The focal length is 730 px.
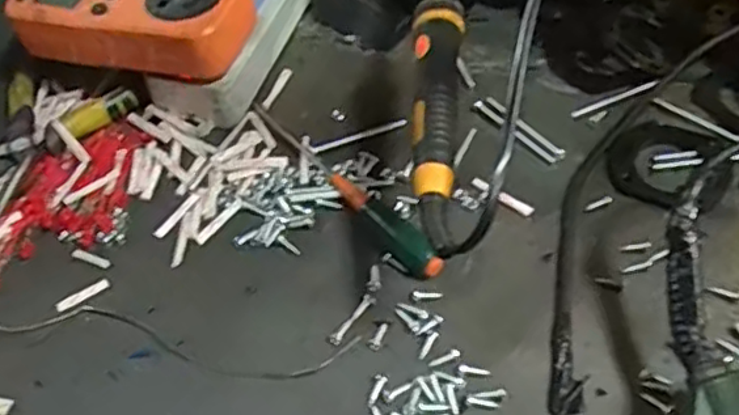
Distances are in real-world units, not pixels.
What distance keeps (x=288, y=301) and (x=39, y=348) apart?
0.117 m

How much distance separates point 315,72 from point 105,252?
0.544ft

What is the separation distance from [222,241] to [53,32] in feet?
0.468

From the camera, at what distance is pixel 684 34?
439 millimetres

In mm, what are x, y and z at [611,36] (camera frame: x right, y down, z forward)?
(149, -106, 454)

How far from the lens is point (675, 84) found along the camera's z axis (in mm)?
424

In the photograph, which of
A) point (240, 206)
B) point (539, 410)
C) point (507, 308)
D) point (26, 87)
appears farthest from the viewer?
point (26, 87)

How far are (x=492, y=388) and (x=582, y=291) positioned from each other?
0.217 feet

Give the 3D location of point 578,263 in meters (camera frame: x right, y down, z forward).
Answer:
(0.101, 0.027, 0.358)

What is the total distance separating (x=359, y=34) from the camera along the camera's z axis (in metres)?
0.467

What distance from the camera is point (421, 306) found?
0.350 m

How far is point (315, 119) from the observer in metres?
0.425

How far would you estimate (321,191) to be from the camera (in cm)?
39.1

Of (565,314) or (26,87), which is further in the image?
(26,87)

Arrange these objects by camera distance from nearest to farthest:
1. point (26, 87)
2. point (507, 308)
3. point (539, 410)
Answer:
point (539, 410), point (507, 308), point (26, 87)

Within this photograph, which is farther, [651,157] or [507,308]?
[651,157]

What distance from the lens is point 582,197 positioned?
0.385 meters

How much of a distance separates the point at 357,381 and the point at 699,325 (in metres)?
0.143

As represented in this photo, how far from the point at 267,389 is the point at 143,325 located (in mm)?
69

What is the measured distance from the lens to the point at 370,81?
17.22 inches

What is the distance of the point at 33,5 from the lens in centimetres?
39.5

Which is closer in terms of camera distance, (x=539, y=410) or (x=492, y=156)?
(x=539, y=410)

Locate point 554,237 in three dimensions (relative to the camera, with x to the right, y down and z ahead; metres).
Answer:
(0.093, 0.015, 0.370)
